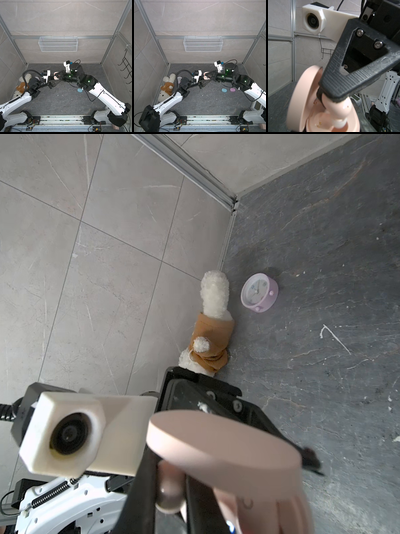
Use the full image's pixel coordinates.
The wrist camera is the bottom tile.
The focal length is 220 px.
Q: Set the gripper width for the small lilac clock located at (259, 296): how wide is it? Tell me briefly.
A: 91 millimeters wide.
